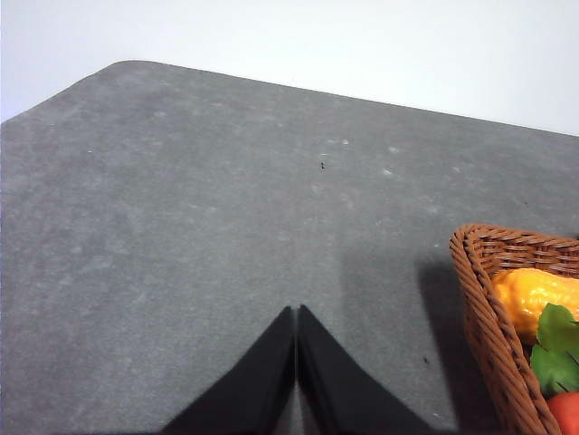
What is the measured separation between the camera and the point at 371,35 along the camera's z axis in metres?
0.673

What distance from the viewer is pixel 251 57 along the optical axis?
705mm

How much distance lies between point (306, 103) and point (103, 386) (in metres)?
0.535

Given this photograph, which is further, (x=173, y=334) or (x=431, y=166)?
(x=431, y=166)

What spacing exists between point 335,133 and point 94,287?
38.9 cm

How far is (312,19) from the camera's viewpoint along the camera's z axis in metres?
0.665

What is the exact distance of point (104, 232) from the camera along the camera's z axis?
32.5cm

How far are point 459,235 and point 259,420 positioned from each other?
0.793 ft

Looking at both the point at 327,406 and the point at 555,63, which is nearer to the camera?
the point at 327,406

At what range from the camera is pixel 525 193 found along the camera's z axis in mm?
509

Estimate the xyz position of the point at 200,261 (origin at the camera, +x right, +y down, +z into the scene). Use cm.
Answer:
(-7.7, 3.4, 31.6)

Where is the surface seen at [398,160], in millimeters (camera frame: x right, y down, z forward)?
(126, -73, 534)

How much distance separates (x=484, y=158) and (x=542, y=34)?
0.250 metres

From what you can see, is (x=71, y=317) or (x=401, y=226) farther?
(x=401, y=226)

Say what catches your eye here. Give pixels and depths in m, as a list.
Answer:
- yellow corn cob (533, 294): 0.250 m
- brown wicker basket (492, 318): 0.216 m

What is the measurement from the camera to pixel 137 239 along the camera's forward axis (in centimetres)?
32.4

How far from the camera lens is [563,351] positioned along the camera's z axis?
0.215m

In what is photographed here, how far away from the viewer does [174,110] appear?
555 millimetres
